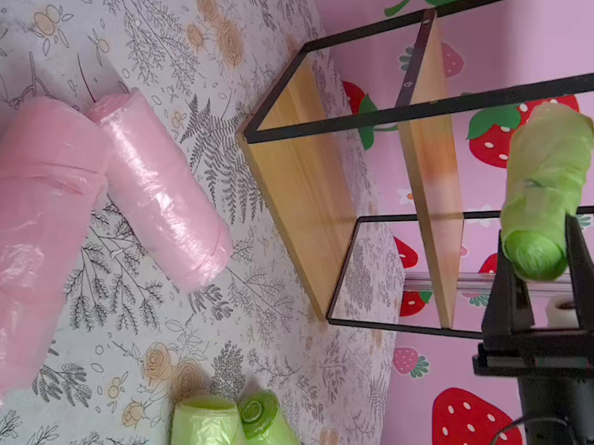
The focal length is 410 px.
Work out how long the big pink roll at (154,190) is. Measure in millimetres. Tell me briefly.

I'd put the big pink roll at (154,190) at 138 millimeters.

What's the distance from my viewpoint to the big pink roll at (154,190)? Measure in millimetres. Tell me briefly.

The depth is 268 millimeters.

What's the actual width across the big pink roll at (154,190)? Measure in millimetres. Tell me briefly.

Best guess: 53 millimeters.

